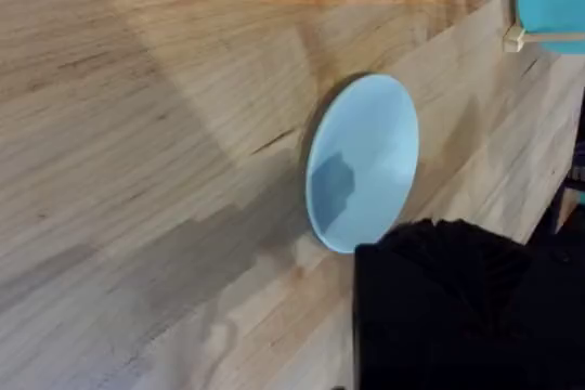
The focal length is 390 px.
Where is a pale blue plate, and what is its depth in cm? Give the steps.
Position in the image: (364, 150)
Endpoints: (333, 249), (390, 77)
Size in pixels = sqrt((390 - 333)^2 + (249 - 77)^2) = 181 px
Actual size: about 11.1 cm
Distance from the camera = focal length * actual size / size in pixels = 390 * 11.1 / 181 = 23.9 cm
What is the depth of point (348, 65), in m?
0.222
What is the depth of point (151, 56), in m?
0.141
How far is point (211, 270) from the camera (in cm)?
18.5
